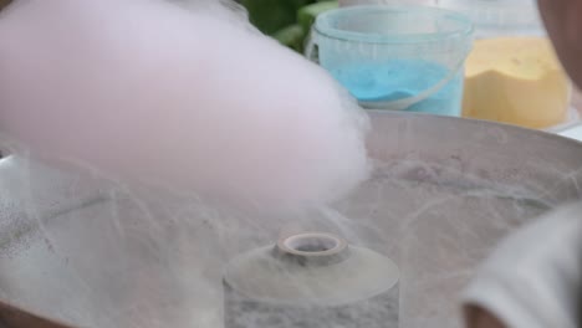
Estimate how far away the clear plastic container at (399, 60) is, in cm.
253.4
